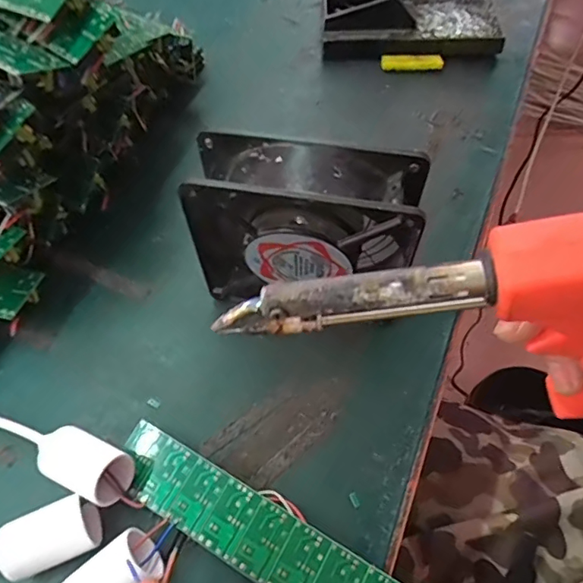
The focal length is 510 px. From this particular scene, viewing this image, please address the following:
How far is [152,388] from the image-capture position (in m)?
0.317

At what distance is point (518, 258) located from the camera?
163mm

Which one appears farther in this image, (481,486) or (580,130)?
(580,130)

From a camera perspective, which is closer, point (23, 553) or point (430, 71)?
point (23, 553)

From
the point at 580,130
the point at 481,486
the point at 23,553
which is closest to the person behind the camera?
the point at 23,553

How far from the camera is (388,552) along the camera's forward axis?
0.889ft

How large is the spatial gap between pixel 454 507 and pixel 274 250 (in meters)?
0.287

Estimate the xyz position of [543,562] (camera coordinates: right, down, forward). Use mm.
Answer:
(190, 205, 389)

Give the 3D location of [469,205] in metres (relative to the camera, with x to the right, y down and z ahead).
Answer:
(0.133, -0.065, 0.382)

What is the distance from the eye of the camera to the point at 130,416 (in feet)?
1.001

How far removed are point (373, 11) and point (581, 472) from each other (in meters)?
0.428

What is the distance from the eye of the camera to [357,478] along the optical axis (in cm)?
28.8

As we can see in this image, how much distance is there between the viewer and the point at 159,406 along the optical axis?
0.308 m

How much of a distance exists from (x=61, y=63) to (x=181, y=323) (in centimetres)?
16.9

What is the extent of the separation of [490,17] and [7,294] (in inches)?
18.40

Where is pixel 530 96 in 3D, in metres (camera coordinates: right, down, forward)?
(0.634, -0.517, 1.350)

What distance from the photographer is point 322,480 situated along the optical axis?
288mm

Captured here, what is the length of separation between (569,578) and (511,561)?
0.040 m

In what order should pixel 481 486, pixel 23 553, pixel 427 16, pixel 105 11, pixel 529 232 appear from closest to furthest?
1. pixel 529 232
2. pixel 23 553
3. pixel 105 11
4. pixel 481 486
5. pixel 427 16

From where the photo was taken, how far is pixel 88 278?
14.01 inches

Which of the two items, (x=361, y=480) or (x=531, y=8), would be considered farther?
(x=531, y=8)

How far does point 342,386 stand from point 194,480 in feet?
0.335

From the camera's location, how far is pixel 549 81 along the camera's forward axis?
143.9 cm
